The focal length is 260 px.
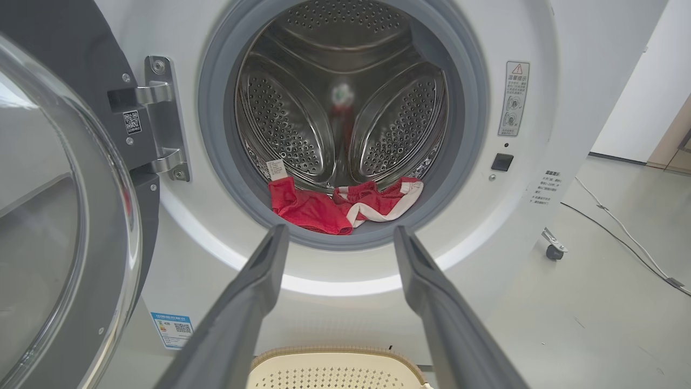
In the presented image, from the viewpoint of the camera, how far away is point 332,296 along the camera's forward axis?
0.395 metres

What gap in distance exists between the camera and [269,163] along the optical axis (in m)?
0.389

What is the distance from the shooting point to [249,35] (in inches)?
9.55

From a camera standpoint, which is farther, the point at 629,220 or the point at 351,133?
the point at 629,220

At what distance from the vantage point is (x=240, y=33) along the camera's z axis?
241 millimetres

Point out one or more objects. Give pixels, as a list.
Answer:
- cable [623,227]

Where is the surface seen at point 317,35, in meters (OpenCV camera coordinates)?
(-0.057, -0.328, 0.491)

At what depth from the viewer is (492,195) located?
13.08 inches

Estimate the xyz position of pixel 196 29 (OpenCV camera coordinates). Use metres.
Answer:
(-0.142, -0.169, 0.239)

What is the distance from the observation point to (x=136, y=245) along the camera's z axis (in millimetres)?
165

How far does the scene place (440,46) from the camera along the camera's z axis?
0.837 ft

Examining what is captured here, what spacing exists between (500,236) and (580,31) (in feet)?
0.766

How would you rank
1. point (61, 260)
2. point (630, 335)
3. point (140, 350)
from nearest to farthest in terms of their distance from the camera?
1. point (61, 260)
2. point (140, 350)
3. point (630, 335)

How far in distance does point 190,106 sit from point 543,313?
93.9cm

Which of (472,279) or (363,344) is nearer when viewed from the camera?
(472,279)

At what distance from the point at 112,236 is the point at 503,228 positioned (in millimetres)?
416

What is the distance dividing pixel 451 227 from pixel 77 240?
38.2cm

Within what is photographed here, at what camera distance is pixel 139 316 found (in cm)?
53.8
